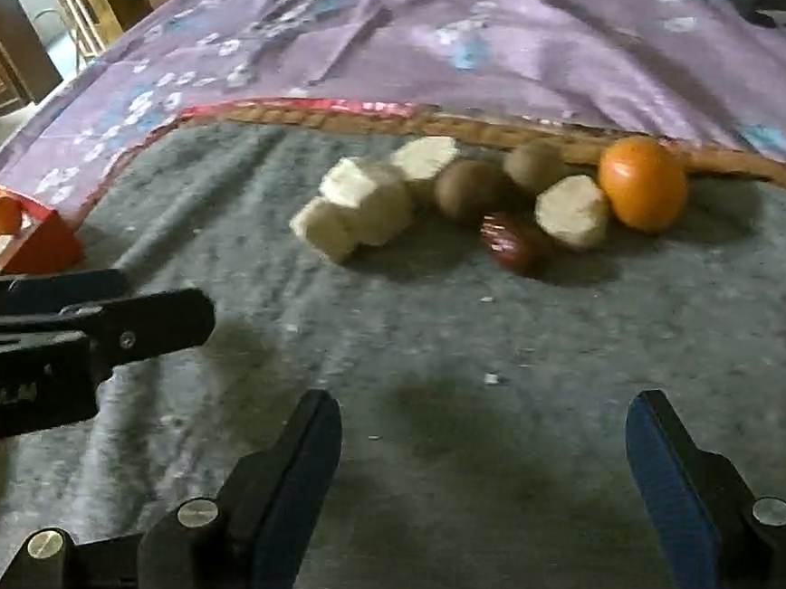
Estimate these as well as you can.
If the dark red date were shoved sideways into the orange at <643, 184>, which side of the dark red date would take the hit, left or right, as the camera sees it? -> right
Which side of the orange at <643, 184>, right or left as the camera sees it, would you poke so that it slides closer to the dark red date? -> right
